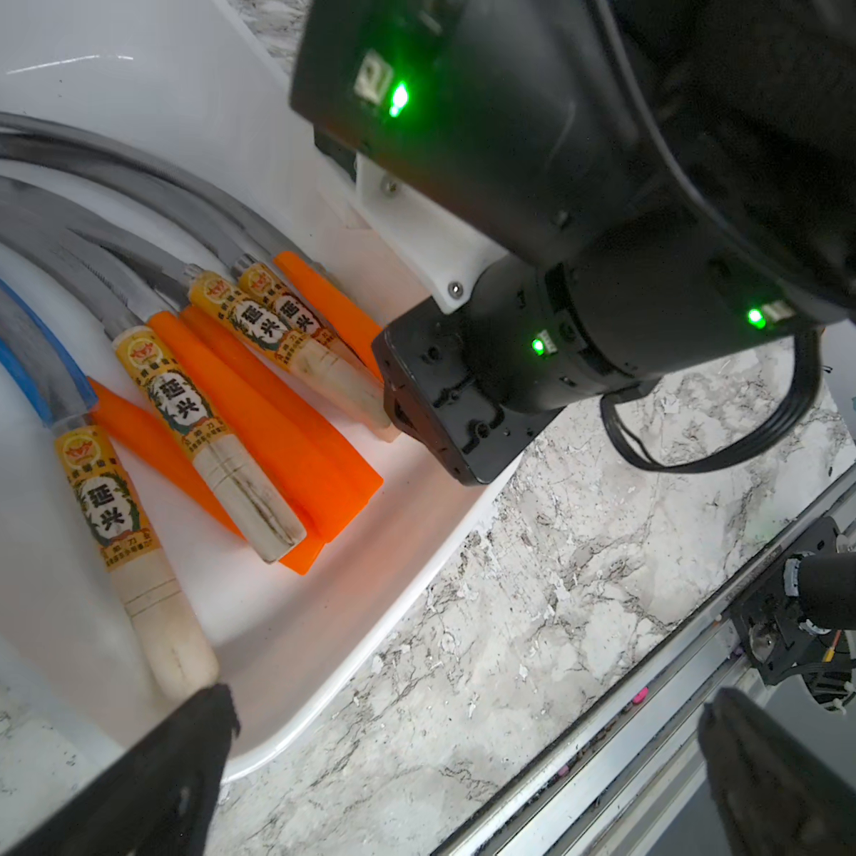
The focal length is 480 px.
The object referred to as the yellow label near 117,521 is roughly 0.063 metres long.
The 3D distance between the yellow label near 117,521 and the orange-handled sickle near 136,429 comes to 0.047 metres.
